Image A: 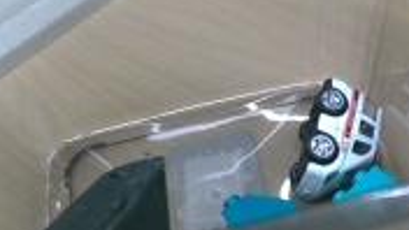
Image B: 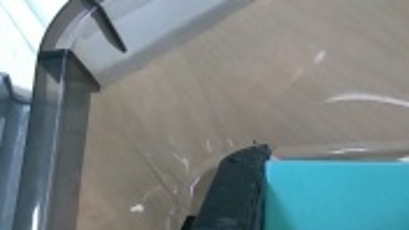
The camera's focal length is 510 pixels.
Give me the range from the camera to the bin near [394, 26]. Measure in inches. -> 7.6 inches
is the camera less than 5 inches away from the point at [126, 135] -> no
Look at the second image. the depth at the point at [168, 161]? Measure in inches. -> 10.8 inches
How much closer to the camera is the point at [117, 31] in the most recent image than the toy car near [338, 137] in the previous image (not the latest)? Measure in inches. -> 2.5 inches
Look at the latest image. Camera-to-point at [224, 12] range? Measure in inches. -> 7.4 inches
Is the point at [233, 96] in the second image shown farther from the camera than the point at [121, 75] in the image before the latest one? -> no
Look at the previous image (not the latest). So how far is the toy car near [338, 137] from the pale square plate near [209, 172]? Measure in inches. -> 3.3 inches
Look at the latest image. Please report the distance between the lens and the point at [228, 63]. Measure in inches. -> 8.5 inches
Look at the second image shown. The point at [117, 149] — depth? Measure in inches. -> 8.0 inches
